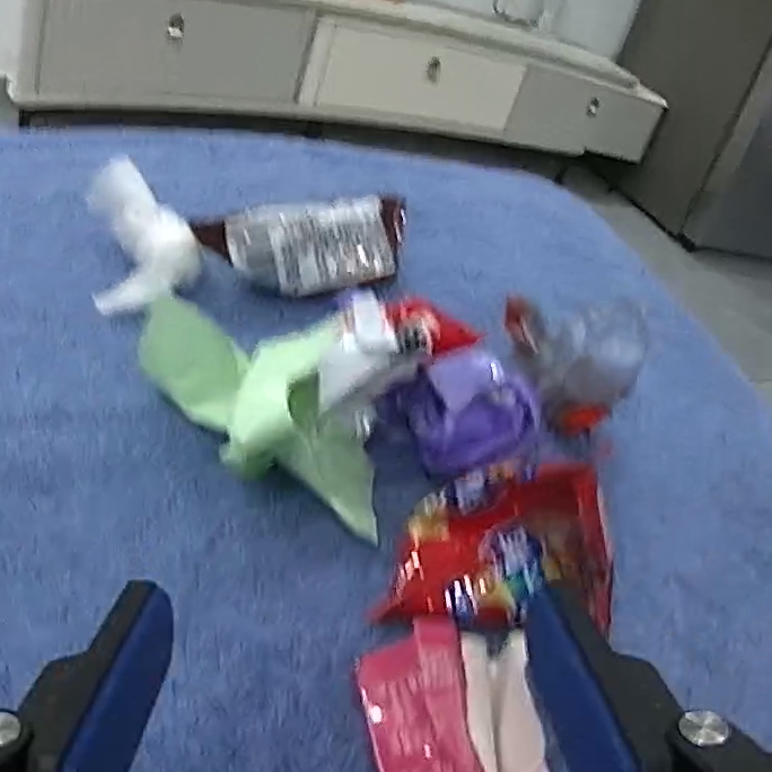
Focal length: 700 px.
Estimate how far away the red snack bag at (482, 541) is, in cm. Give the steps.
True span ≈ 6.4 cm
Edges: (404, 537), (610, 549)
Span in the image = √((610 − 404)² + (549 − 537)²) = 206 px
Depth = focal length × true span ÷ span in the image = 700 × 6.4 ÷ 206 = 21.7 cm
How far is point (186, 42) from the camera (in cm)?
126.7
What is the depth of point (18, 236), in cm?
30.2
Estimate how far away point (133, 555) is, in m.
0.203
